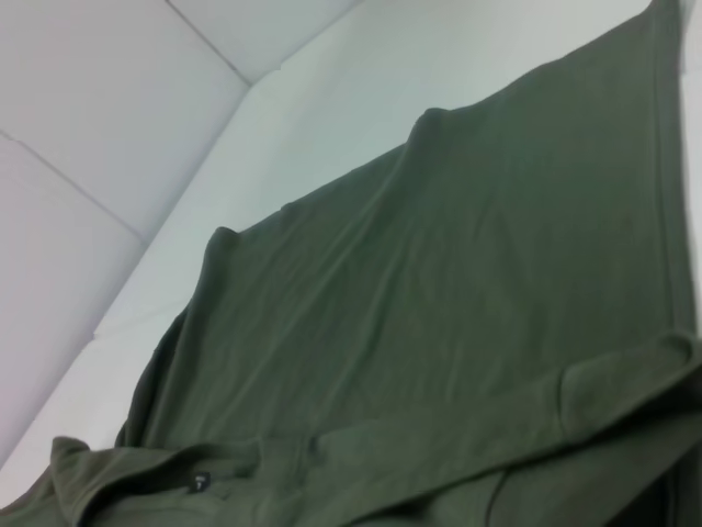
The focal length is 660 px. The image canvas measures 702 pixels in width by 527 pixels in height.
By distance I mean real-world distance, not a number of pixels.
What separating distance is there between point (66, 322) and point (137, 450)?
513mm

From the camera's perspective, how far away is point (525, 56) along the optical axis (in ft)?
1.756

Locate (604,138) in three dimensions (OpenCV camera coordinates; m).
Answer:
(0.143, -0.074, 0.388)

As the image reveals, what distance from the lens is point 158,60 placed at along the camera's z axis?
3.712 feet

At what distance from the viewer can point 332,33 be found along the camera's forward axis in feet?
3.558

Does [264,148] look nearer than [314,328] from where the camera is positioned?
No

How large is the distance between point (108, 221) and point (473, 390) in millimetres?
835

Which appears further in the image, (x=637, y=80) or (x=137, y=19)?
(x=137, y=19)

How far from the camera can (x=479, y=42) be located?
2.047 ft

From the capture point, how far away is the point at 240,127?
111.0 cm

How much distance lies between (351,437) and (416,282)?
10.9 cm

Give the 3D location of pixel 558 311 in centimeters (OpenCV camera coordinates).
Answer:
(9.3, 2.0, 30.9)

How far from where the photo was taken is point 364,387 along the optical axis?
386 mm

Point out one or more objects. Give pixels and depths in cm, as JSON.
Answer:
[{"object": "small dark collar label", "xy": [200, 482], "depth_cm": 43.2}, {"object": "shirt", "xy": [461, 307], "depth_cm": 36.8}]

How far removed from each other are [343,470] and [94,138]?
33.21 inches

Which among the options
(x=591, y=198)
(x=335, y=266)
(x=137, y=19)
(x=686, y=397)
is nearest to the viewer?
(x=686, y=397)

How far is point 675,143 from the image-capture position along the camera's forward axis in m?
0.347

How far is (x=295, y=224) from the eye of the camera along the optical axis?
635 mm
